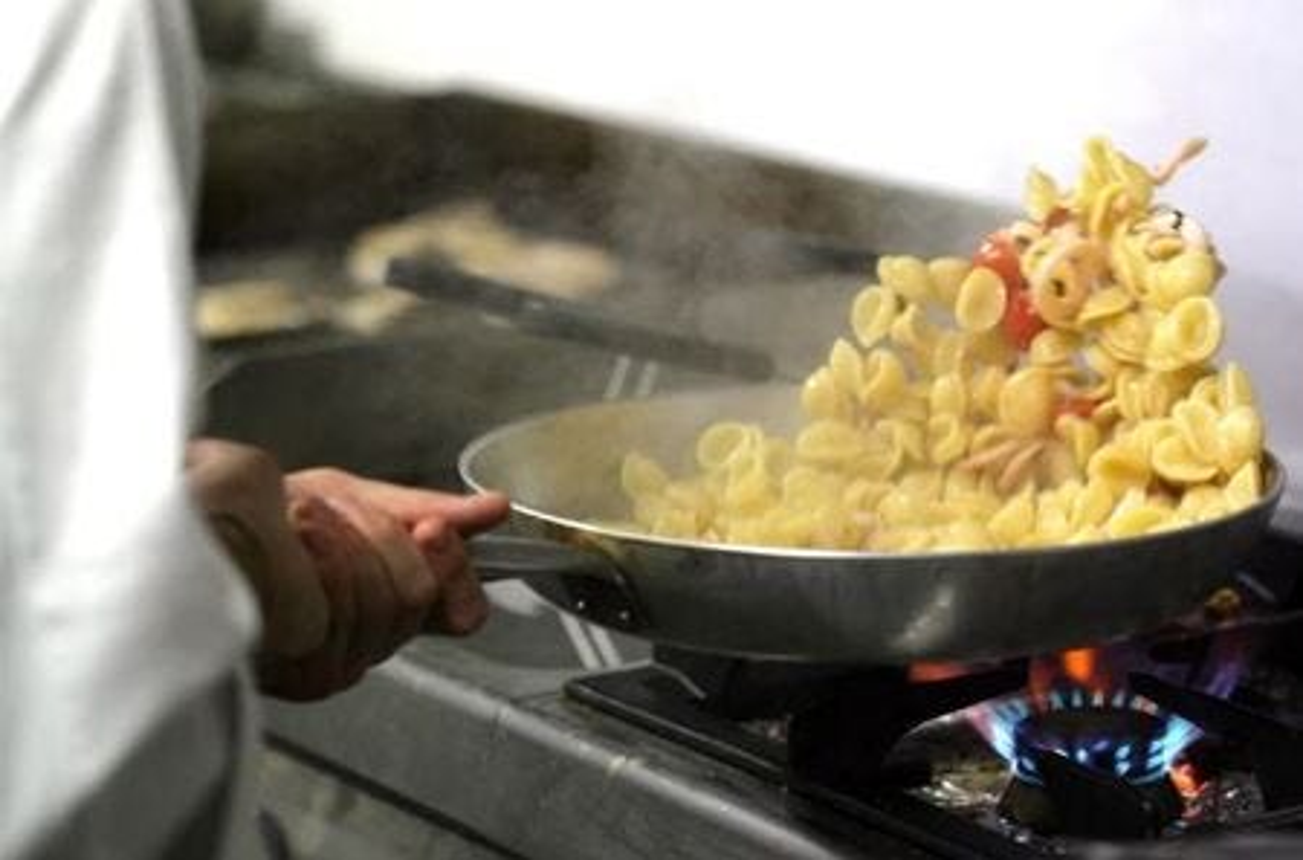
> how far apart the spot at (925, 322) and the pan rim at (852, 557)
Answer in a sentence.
As the crow flies, the spot at (925, 322) to the pan rim at (852, 557) is 0.6ft.
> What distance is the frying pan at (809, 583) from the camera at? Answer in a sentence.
From the viewpoint of this photo, the frying pan at (809, 583) is 4.7ft away.
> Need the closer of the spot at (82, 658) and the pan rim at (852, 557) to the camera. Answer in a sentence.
Comparing the spot at (82, 658) with the pan rim at (852, 557), the nearer to the camera is the spot at (82, 658).
